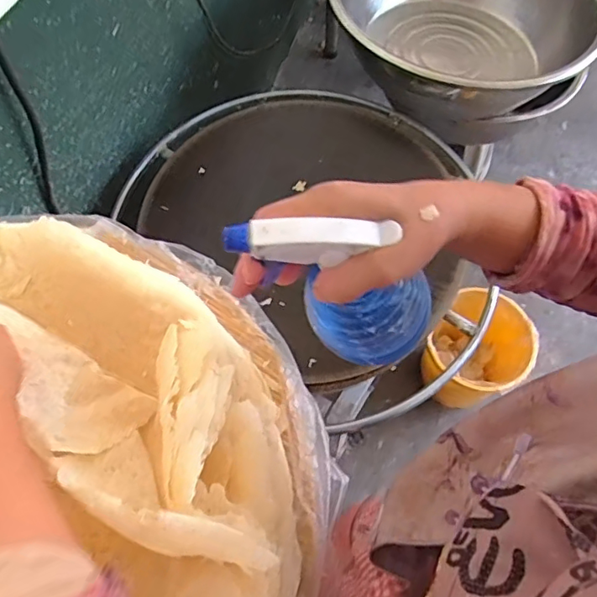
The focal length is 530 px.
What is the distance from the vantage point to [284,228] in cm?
28.9

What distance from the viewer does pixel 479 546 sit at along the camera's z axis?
221 millimetres

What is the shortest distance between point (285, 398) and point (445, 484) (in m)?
0.172

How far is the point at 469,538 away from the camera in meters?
0.227

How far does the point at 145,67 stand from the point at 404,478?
102.3 centimetres

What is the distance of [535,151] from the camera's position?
169.1 cm

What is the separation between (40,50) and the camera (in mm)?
810

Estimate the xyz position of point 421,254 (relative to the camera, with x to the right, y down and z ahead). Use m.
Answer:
(0.070, -0.025, 0.300)

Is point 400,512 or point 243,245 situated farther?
point 400,512

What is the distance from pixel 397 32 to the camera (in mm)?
1275

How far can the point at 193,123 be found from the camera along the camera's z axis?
3.723ft

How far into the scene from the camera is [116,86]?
3.414 ft

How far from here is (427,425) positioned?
4.491ft

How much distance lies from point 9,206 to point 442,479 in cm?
77.4

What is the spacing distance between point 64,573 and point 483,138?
1253 millimetres

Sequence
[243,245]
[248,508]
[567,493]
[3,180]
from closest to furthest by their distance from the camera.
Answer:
[567,493]
[243,245]
[248,508]
[3,180]

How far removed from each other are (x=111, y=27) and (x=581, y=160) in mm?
1441

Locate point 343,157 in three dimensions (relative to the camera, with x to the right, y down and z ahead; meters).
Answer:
(0.091, -0.279, 1.032)

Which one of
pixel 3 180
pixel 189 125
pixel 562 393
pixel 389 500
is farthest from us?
pixel 189 125

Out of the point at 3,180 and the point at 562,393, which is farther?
the point at 3,180

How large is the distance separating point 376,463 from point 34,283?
1.062 metres

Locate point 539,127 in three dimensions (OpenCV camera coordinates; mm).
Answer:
(795, -565, 1676)

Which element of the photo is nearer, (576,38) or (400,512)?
(400,512)
